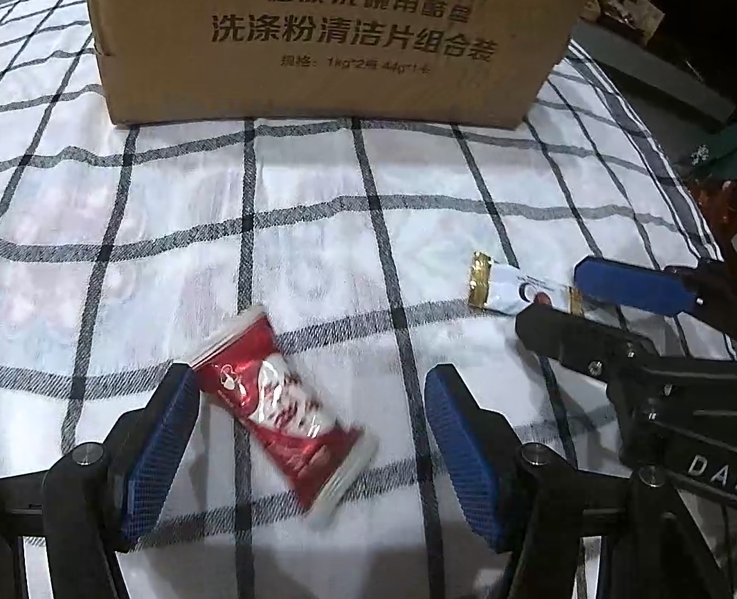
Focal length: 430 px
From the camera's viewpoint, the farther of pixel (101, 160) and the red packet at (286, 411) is pixel (101, 160).
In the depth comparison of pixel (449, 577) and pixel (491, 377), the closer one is pixel (449, 577).
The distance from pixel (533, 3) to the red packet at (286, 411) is 20.3 centimetres.
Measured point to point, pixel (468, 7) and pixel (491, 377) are 15.8 centimetres apart.
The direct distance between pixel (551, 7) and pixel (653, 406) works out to 18.0 centimetres.
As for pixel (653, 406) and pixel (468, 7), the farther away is pixel (468, 7).
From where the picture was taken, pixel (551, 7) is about 15.8 centimetres away.
